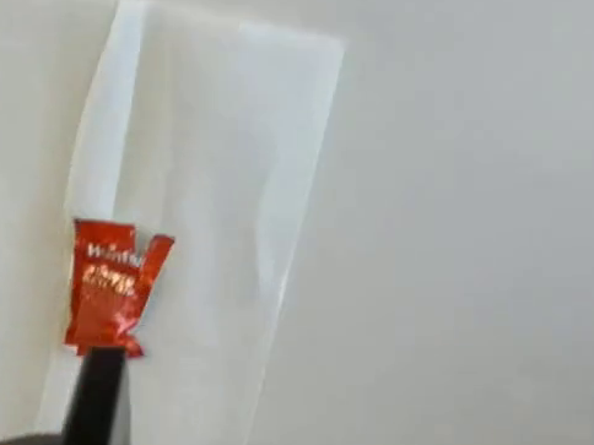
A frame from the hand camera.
the point at <457, 247> distance from viewpoint (meters): 0.394
range to the orange sachet at <109, 287> (meters): 0.398
depth at the napkin at <212, 148> (meters): 0.383
the point at <217, 288> camera depth (meters): 0.403
the point at <447, 329> depth (meters): 0.406
measured depth of the point at <414, 327> (meters): 0.407
